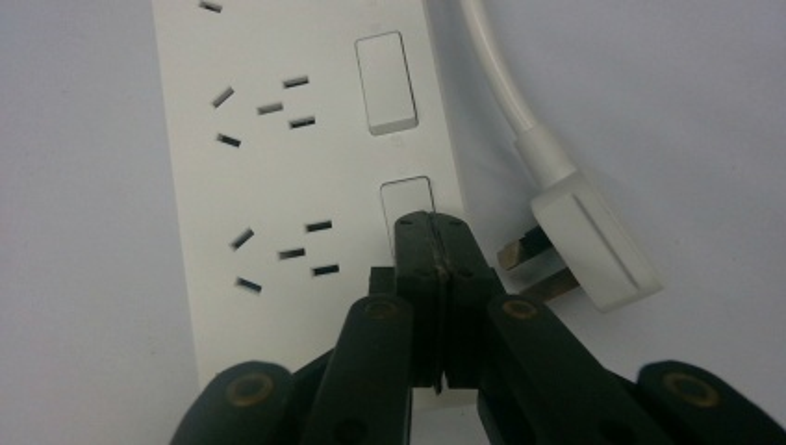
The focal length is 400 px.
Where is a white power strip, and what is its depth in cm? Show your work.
Pixel: (304, 162)
Edges: (177, 192), (451, 156)
Size in pixels = sqrt((451 - 177)^2 + (192 - 156)^2) = 276 px
True size: about 8.3 cm
Distance = focal length * true size / size in pixels = 400 * 8.3 / 276 = 12.0 cm
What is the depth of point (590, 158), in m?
0.131
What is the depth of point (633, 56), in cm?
13.1
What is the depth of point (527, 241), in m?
0.115
